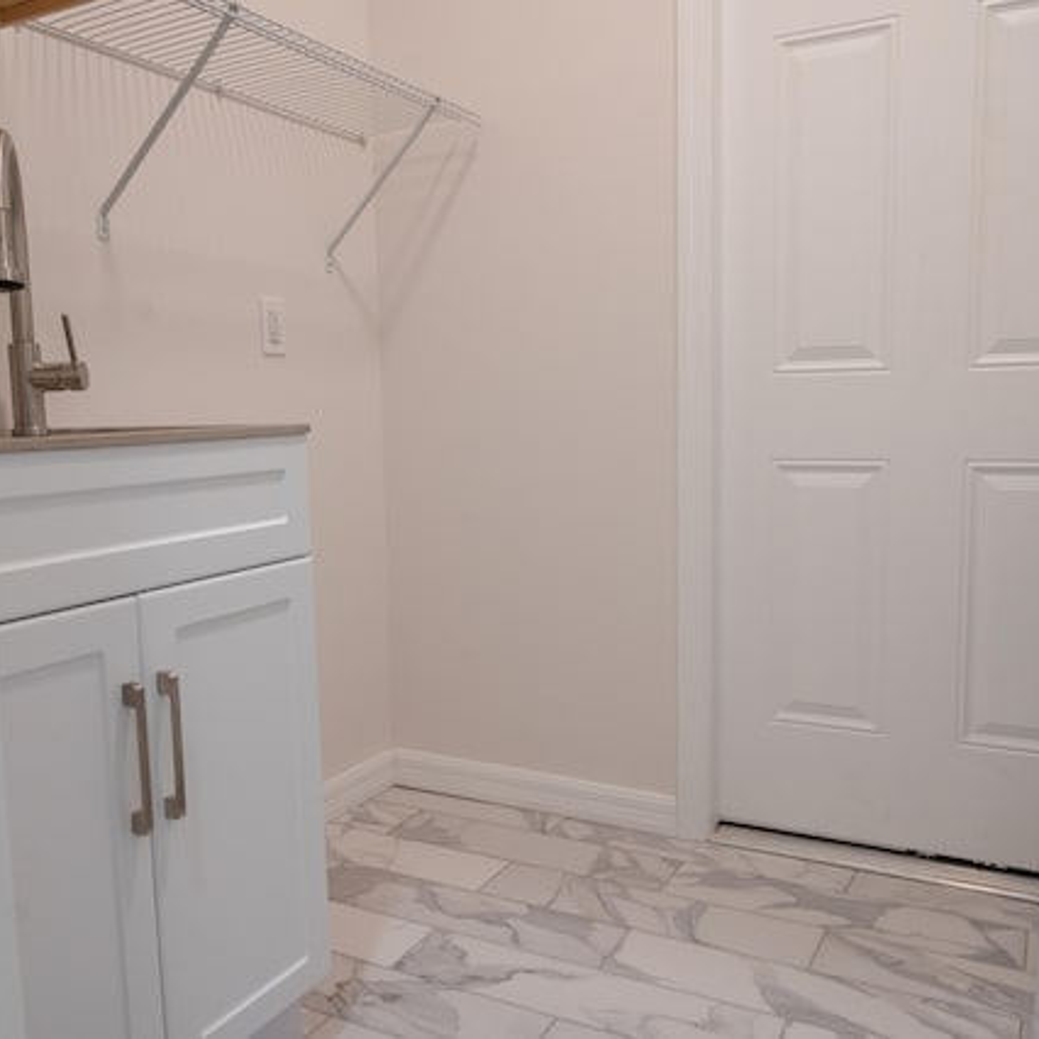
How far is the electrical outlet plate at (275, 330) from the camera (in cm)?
201.2
